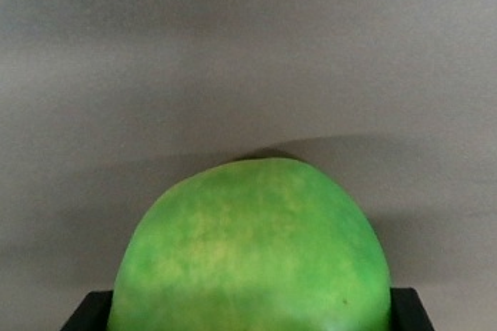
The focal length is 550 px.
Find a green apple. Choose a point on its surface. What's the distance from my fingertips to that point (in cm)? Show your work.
Where the fingertips would meet: pixel (252, 307), depth ≈ 16.4 cm
Green apple: pixel (249, 321), depth ≈ 11.9 cm
Forward = object depth − fingertip depth = 11.9 − 16.4 = -4.5 cm
Right of the fingertips ≈ 0.2 cm
Down from the fingertips ≈ -1.3 cm
Straight-line distance = √(forward² + right² + down²) = √((-4.5)² + 0.2² + (-1.3)²) = 4.7 cm
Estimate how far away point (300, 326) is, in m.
0.120
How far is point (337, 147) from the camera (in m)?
0.173
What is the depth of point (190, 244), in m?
0.128
